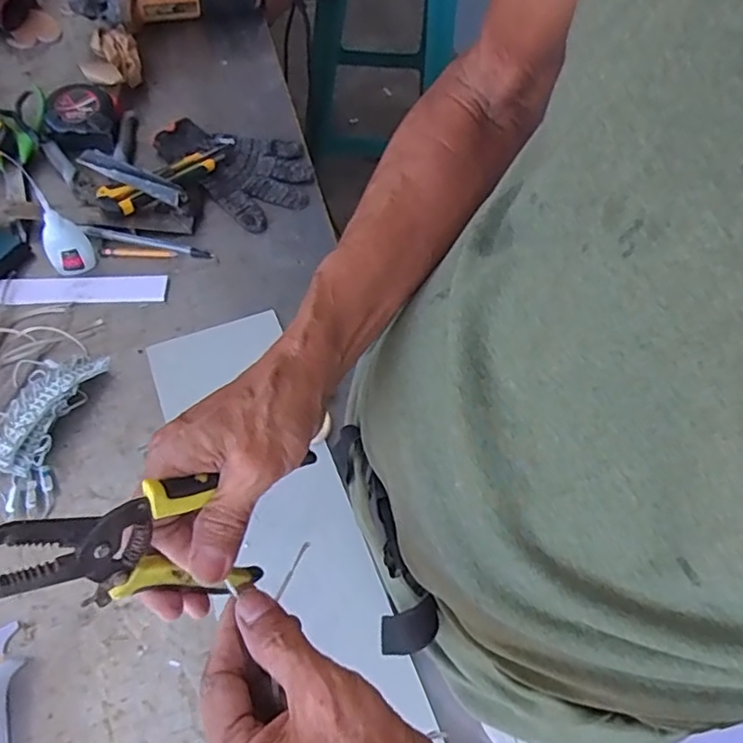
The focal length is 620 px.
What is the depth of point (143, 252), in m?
0.683
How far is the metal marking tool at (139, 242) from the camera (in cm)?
68.8
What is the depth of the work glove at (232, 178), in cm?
74.2
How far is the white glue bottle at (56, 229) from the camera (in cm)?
63.7
